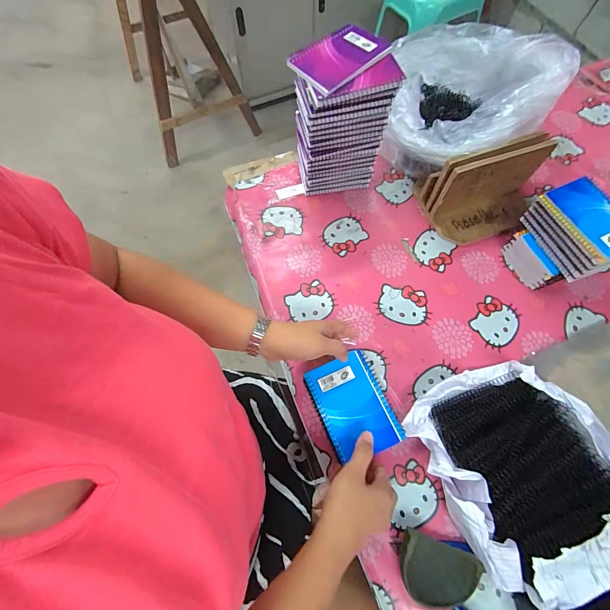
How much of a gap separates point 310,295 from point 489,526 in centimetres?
39.4

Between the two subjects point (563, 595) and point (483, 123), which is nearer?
point (563, 595)

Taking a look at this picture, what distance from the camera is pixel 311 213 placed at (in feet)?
2.052

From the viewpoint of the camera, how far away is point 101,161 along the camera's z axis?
1569mm

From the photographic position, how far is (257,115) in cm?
172.6

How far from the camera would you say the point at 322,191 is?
63.7 centimetres

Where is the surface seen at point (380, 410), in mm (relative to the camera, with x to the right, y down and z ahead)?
(102, 143, 430)

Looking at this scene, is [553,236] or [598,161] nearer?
[553,236]

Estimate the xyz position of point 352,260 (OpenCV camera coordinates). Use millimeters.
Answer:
(88, -81, 585)

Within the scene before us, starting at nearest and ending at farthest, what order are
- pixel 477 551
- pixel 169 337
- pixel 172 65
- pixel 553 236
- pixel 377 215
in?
pixel 169 337 < pixel 477 551 < pixel 553 236 < pixel 377 215 < pixel 172 65

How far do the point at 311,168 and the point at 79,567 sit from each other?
57.4 centimetres

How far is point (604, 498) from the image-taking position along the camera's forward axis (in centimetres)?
38.1

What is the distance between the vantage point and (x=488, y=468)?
409mm

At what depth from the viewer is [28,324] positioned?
17.9cm

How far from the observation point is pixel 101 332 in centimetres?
21.3

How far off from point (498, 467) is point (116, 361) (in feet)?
1.492

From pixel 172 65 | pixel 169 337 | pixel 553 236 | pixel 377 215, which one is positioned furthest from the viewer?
pixel 172 65

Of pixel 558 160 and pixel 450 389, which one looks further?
pixel 558 160

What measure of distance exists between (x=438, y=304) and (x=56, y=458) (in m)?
0.532

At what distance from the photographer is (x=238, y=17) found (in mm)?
1315

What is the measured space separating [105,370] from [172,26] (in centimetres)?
214.8

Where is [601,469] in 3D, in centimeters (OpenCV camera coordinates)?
(37.0, 20.5, 39.7)

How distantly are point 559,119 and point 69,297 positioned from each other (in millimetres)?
950
